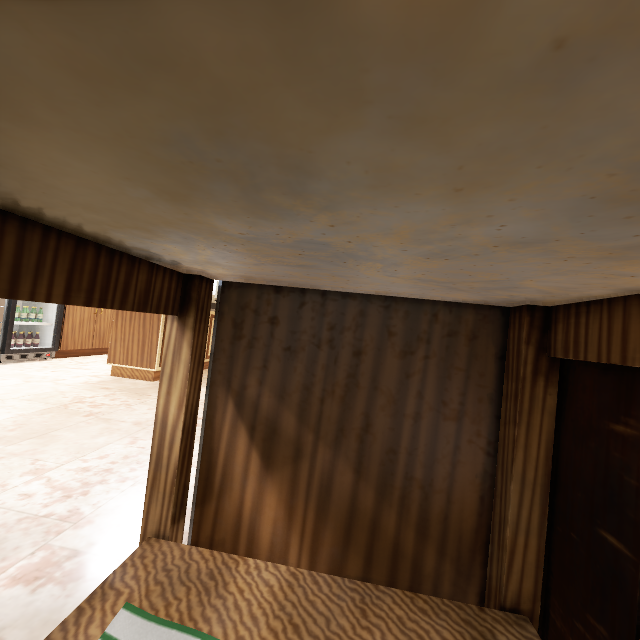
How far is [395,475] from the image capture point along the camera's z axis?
0.72 metres

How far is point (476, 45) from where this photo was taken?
100 mm

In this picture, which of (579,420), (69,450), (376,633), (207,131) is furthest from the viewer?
(69,450)

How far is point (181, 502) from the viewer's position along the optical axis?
733 millimetres

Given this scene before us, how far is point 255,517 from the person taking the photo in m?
0.75

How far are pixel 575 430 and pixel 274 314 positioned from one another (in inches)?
26.69

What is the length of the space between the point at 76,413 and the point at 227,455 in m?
1.98

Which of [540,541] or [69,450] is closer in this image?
[540,541]

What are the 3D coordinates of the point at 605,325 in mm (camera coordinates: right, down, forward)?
(457, 9, 476)

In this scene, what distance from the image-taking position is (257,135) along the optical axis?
6.34 inches

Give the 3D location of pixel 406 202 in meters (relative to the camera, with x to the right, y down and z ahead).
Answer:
(0.064, -0.087, 0.221)

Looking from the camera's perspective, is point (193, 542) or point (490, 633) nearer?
point (490, 633)

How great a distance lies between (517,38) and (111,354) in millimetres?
4052

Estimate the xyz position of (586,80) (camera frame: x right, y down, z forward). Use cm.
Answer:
(9.7, -8.8, 10.9)

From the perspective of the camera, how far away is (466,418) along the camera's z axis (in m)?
0.70

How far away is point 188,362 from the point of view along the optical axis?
2.322 ft

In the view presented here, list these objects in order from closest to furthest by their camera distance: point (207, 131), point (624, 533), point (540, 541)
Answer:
point (207, 131), point (624, 533), point (540, 541)

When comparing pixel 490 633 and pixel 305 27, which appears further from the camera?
pixel 490 633

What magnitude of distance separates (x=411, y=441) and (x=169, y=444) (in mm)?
577

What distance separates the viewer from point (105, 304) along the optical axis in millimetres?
506

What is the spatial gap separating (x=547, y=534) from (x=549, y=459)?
159mm

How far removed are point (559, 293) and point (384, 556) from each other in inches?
27.24

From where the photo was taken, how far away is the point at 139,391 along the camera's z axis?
2.81 m
